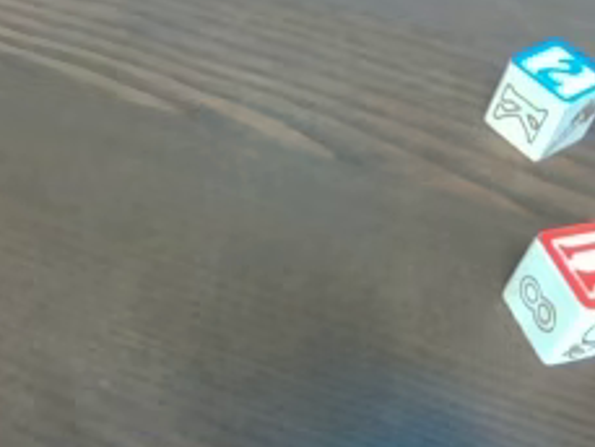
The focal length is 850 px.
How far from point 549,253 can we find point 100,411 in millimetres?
141

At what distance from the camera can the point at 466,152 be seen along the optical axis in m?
0.334

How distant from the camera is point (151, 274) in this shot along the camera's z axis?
268 mm

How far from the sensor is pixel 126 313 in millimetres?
257

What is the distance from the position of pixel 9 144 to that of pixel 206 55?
0.093 m

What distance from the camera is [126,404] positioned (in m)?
0.236

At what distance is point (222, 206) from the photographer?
29.3cm

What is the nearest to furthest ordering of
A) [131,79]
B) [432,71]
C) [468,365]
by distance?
[468,365], [131,79], [432,71]

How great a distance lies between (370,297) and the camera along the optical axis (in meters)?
0.278

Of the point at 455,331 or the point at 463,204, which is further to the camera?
the point at 463,204

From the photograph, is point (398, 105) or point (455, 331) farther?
point (398, 105)

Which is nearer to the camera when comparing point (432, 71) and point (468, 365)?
point (468, 365)

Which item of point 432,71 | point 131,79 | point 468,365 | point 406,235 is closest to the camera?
point 468,365

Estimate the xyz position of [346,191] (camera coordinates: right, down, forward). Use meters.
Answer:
(0.017, -0.012, 0.308)

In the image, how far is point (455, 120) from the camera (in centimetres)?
34.6

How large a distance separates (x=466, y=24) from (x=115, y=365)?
23.7 cm

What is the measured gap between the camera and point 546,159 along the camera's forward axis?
1.114ft

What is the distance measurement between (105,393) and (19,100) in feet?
0.427

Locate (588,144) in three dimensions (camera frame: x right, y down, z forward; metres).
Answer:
(0.114, -0.031, 0.350)

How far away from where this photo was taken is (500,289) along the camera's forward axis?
0.951ft

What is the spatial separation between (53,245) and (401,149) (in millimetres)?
137

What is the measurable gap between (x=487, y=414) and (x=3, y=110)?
198mm

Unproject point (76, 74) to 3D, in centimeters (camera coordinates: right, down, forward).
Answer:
(-8.7, -5.9, 32.6)
